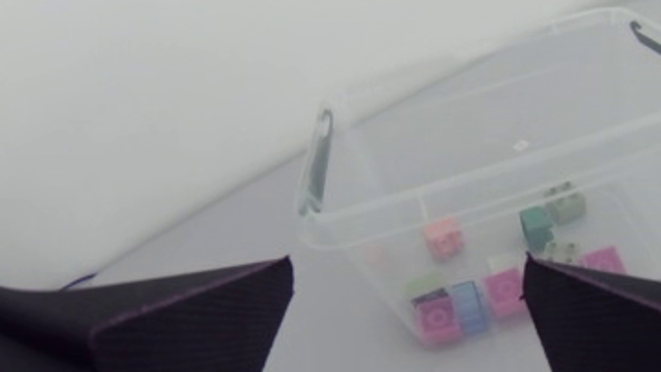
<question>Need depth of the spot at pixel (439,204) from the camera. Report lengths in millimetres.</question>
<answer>196</answer>
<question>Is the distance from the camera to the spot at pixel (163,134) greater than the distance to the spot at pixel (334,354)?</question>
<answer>Yes.</answer>
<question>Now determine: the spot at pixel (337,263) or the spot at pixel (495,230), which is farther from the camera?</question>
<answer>spot at pixel (337,263)</answer>
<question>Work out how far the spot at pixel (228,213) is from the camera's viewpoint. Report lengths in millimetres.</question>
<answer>634</answer>
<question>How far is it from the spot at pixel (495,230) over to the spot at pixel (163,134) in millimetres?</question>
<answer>533</answer>
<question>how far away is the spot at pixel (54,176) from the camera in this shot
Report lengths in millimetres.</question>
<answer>582</answer>
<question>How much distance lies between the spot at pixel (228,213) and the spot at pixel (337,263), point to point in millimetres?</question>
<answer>250</answer>
